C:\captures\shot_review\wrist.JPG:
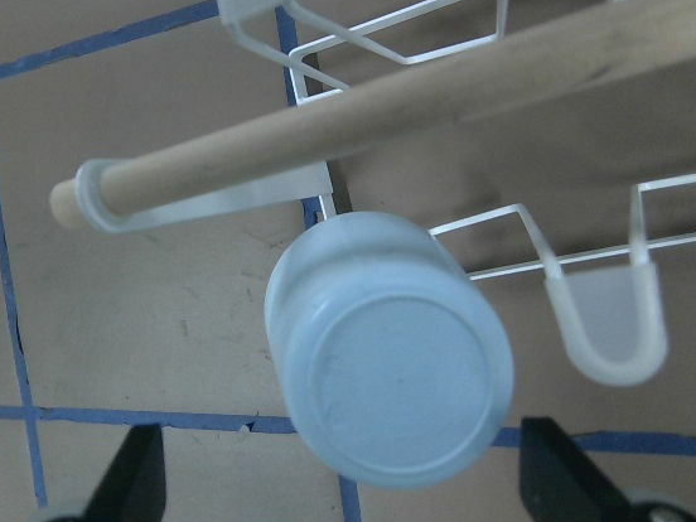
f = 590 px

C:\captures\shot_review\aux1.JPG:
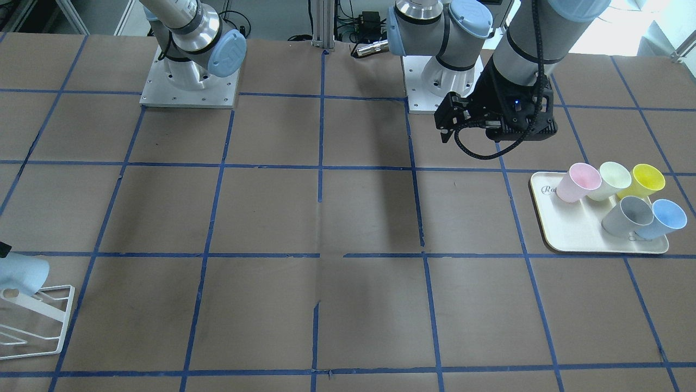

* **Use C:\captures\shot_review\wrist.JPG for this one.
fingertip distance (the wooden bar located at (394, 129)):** 0.088 metres
